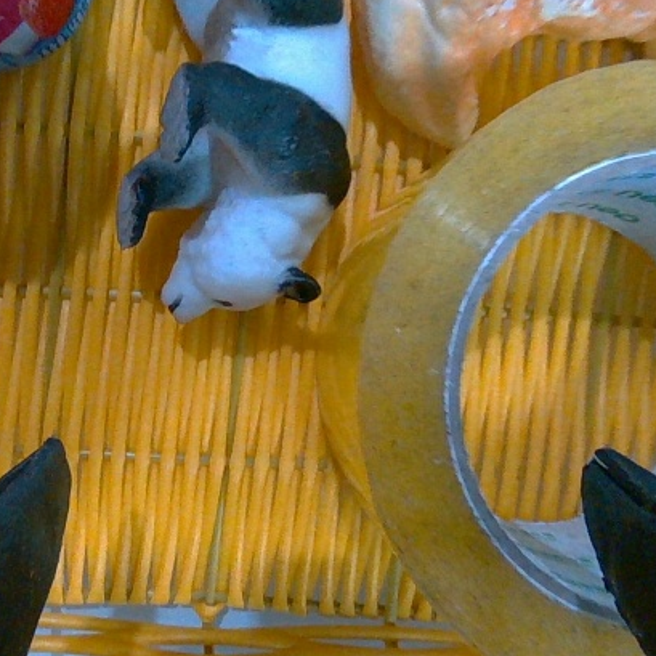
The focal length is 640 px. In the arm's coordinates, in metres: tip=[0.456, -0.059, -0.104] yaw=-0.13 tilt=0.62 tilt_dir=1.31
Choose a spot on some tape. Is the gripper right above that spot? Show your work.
Tape: pixel (422, 422)
Going straight down, the gripper lands at: (274, 441)
Error right in the picture ~ 0.017 m
Error up in the picture ~ 0.007 m
Picture right, in the arm's axes = (cos(yaw), sin(yaw)) = (cos(-0.13), sin(-0.13)) = (0.992, -0.130)
Picture up, in the arm's axes = (-sin(yaw), cos(yaw)) = (0.130, 0.992)
Move = error right * picture right + error up * picture up = 0.017 * (0.992, -0.130) + 0.007 * (0.130, 0.992) = (0.018, 0.005) m
Goal = tip + move = (0.456, -0.059) + (0.018, 0.005) = (0.474, -0.054) m
Length of the move = sqrt(0.018**2 + 0.005**2) = 0.019 m
Lined up (within 0.02 m)? 0.019 < 0.02, so yes
